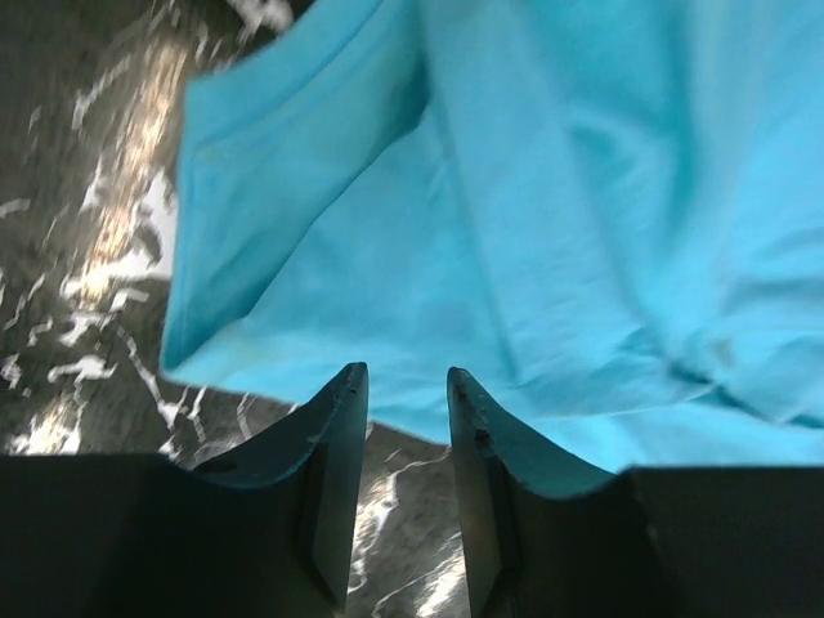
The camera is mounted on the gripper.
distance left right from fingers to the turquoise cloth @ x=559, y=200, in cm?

Right 5.5 cm.

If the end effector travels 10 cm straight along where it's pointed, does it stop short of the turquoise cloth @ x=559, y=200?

Nope.

